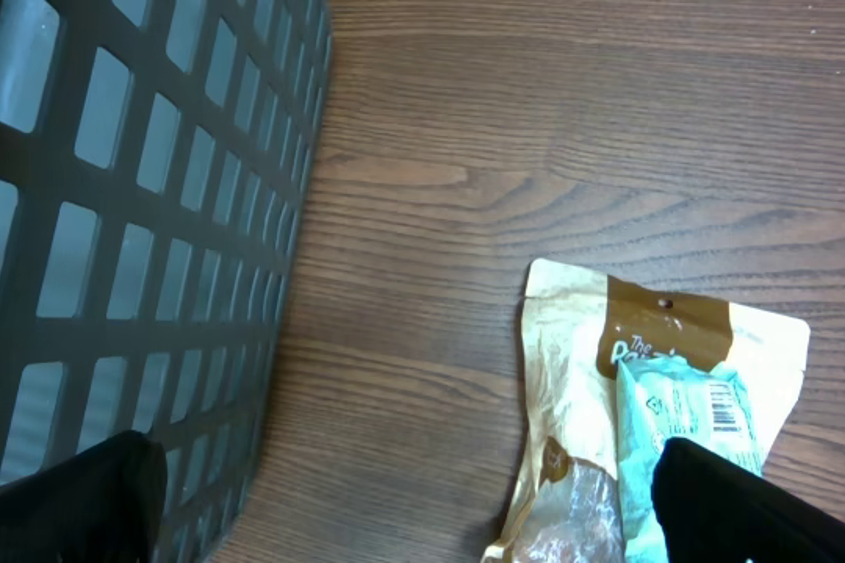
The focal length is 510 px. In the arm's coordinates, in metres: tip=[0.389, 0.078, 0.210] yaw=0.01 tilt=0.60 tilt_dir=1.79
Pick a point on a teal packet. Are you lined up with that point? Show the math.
Teal packet: pixel (681, 401)
Where the gripper would land if lowered vertically: (447, 383)
Offset right in the picture ≈ 0.116 m
Offset up in the picture ≈ -0.004 m
Picture right, in the arm's axes = (cos(yaw), sin(yaw)) = (cos(0.01), sin(0.01)) = (1.000, 0.010)
Picture up, in the arm's axes = (-sin(yaw), cos(yaw)) = (-0.010, 1.000)
Move = offset right * picture right + offset up * picture up = 0.116 * (1.000, 0.010) + (-0.004) * (-0.010, 1.000) = (0.116, -0.003) m
New position = tip + move = (0.389, 0.078) + (0.116, -0.003) = (0.505, 0.075) m
Length of the move = sqrt(0.116^2 + (-0.003)^2) = 0.116 m
Lined up (within 0.02 m)? 0.116 >= 0.02, so no
